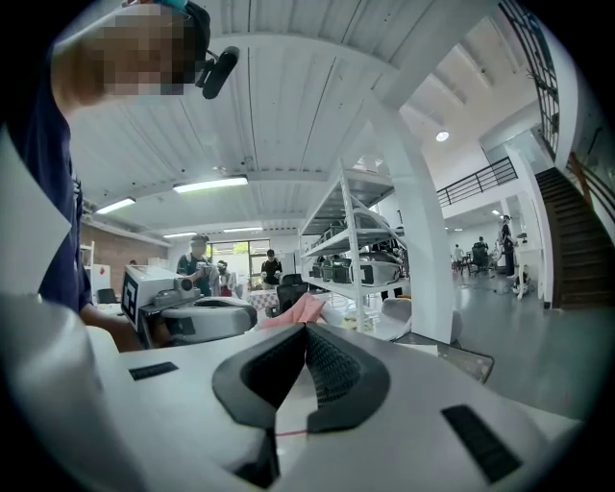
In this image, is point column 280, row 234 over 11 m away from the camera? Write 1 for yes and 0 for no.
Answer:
0
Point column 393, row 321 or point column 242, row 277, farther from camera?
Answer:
Point column 242, row 277
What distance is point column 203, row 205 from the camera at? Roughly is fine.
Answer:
2.9 m
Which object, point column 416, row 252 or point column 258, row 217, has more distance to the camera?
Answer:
Point column 258, row 217
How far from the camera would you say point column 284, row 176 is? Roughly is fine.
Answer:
2.3 m
